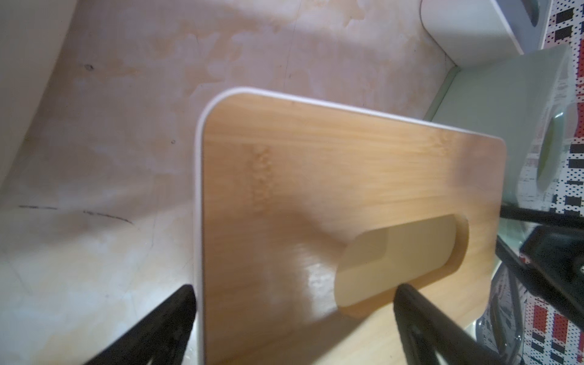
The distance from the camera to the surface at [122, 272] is 12.6 cm.
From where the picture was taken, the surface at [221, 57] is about 14.1 cm away.
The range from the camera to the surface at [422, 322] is 7.6 cm.
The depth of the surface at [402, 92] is 23.5 cm.
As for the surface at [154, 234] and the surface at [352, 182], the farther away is the surface at [154, 234].
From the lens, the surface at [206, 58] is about 13.7 cm away.
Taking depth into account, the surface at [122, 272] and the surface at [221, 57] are 14.5 cm apart.
